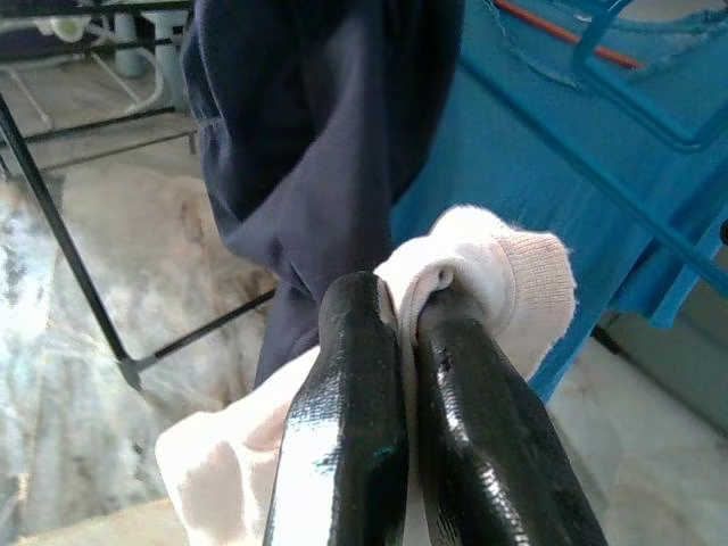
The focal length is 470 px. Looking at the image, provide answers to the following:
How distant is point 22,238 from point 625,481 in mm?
1293

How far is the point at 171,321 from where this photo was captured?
2.916 ft

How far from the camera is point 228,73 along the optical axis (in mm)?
213

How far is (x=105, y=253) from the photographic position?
3.166 ft

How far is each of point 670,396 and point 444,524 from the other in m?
1.179

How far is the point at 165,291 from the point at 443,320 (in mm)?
961

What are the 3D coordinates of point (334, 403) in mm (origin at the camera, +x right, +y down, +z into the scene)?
(-4, 17, 60)

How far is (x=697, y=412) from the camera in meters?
0.967

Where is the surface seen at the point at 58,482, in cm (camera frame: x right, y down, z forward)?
(-45.5, 31.0, 67.0)

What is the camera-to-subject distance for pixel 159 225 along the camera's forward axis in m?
1.058

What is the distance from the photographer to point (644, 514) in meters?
0.815

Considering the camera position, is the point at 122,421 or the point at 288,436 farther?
the point at 122,421

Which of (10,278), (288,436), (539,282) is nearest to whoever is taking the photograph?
(288,436)

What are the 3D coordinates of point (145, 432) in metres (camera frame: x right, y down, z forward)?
(-0.364, 0.263, 0.745)

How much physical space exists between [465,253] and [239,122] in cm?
18.2

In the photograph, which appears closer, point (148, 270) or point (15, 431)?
point (15, 431)

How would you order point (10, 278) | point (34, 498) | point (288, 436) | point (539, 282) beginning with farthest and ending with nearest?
1. point (10, 278)
2. point (34, 498)
3. point (539, 282)
4. point (288, 436)

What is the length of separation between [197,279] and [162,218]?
0.211 meters

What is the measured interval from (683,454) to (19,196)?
60.00 inches

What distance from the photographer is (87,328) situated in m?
0.847

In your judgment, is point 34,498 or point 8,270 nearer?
point 34,498

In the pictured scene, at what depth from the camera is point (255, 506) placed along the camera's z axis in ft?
0.359

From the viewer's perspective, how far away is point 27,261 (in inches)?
36.08
